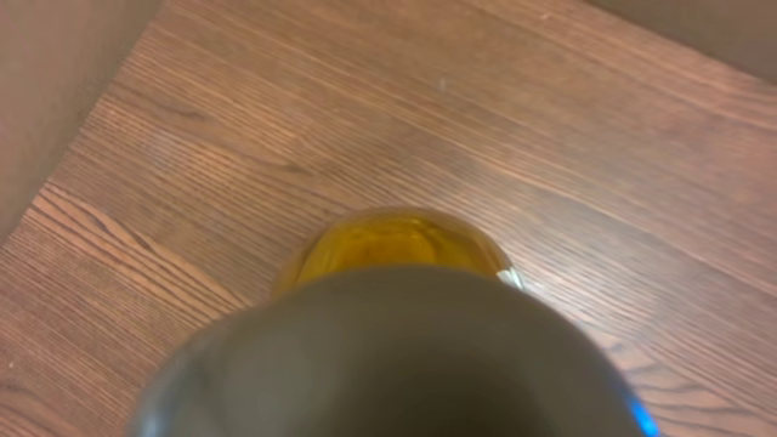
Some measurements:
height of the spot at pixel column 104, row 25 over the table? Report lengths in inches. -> 0.6in
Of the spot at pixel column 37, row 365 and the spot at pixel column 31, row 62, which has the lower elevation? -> the spot at pixel column 37, row 365
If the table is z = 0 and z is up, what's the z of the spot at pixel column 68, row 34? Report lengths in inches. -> 1.2in
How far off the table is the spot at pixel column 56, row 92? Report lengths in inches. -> 0.7in
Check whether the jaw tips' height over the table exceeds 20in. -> nope
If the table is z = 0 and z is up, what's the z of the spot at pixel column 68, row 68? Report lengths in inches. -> 0.8in
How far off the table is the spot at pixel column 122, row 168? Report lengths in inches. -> 0.0in
